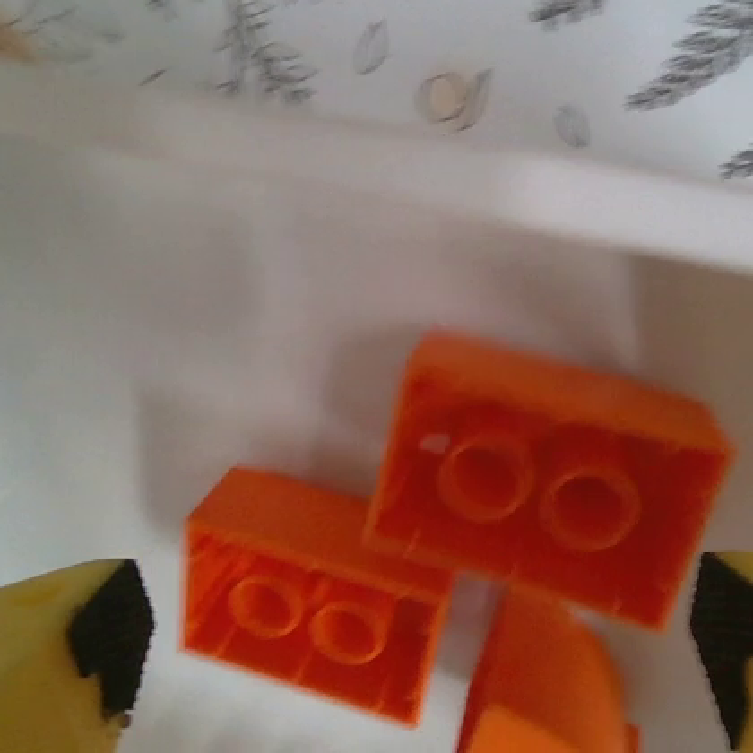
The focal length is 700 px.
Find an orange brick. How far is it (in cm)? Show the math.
Pixel: (291, 601)
Endpoints: (187, 545), (441, 630)
Size in pixels = √((441 - 187)² + (630 - 545)²) = 268 px
Actual size ≈ 4.7 cm
Depth = focal length · actual size / size in pixels = 700 · 4.7 / 268 = 12.3 cm
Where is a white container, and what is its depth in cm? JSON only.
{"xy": [108, 296], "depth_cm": 14.0}
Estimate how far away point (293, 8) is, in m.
0.12
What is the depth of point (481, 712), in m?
0.11
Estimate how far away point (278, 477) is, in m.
0.14
